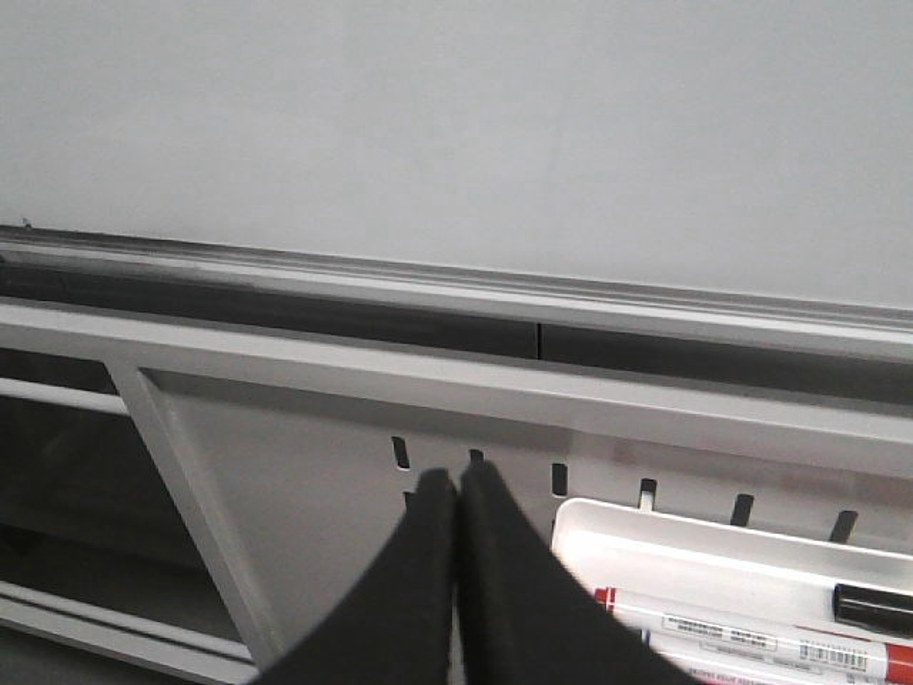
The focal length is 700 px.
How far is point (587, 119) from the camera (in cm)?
23.3
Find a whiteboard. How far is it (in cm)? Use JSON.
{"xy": [708, 146], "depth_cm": 22.9}
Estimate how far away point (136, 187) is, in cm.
29.2
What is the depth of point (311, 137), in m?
0.262
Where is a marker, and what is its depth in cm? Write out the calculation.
Pixel: (756, 638)
Endpoints: (750, 655), (757, 620)
Apparent size = √((757 − 750)² + (655 − 620)²) = 36 px
Physical size ≈ 1.5 cm
Depth = focal length × physical size ÷ apparent size = 700 × 1.5 ÷ 36 = 29.2 cm
